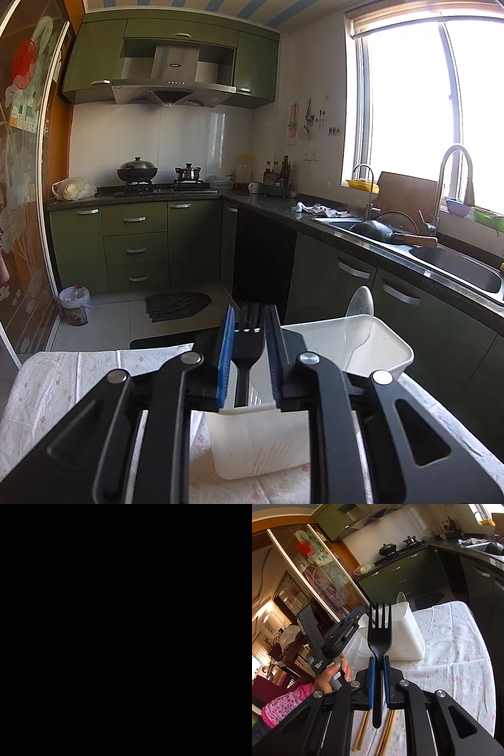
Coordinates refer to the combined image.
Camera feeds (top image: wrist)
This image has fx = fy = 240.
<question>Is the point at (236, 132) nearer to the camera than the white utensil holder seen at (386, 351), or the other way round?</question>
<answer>the white utensil holder seen at (386, 351)</answer>
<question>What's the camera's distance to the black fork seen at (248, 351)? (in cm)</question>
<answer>about 10.7 cm</answer>
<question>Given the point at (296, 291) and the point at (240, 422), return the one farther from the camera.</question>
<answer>the point at (296, 291)</answer>
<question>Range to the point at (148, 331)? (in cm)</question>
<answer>about 137.5 cm</answer>
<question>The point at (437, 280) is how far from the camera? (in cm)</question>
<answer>about 44.5 cm</answer>
